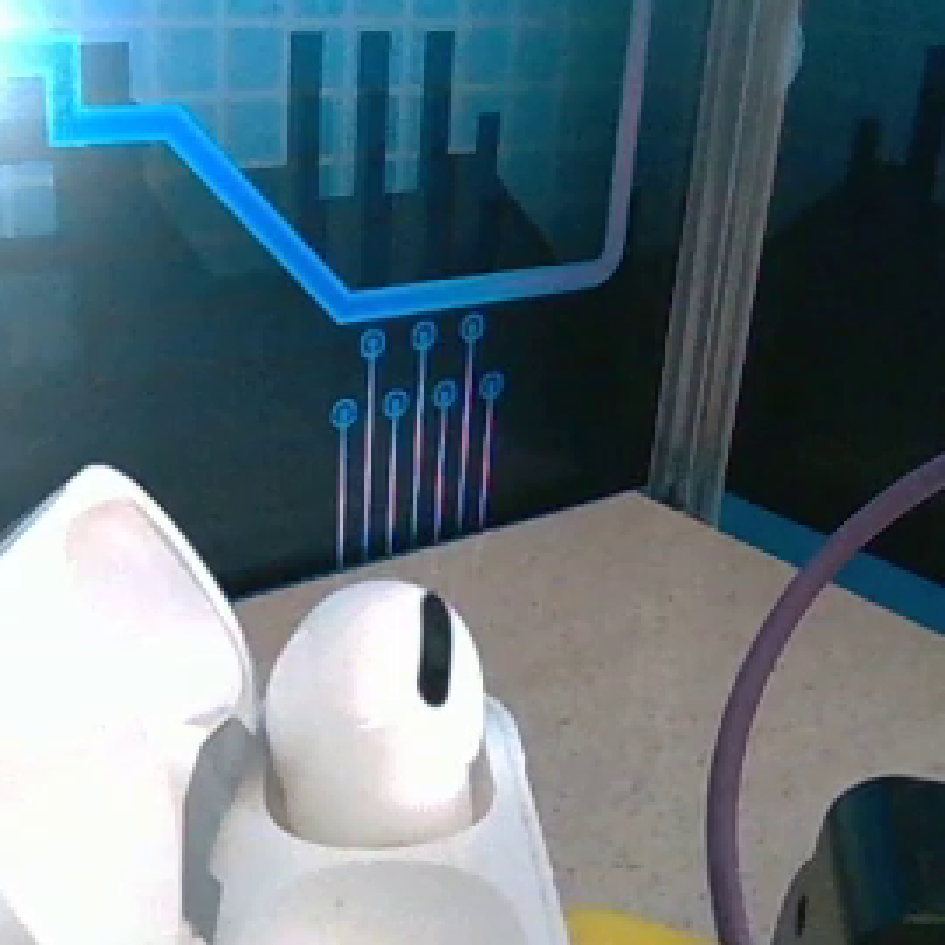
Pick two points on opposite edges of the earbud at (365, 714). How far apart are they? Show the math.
True size ≈ 1.4 cm
Edges: (264, 714), (481, 714)
Size in pixels = 481 − 264 = 217 px
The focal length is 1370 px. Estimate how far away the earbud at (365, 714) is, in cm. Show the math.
Distance from the camera = focal length × true size / size in pixels = 1370 × 1.4 / 217 = 8.8 cm
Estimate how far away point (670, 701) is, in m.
0.668
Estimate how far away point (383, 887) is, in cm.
7.3
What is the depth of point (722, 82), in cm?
85.0
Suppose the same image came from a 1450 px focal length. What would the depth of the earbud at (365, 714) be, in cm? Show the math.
Distance from the camera = focal length × true size / size in pixels = 1450 × 1.4 / 217 = 9.4 cm
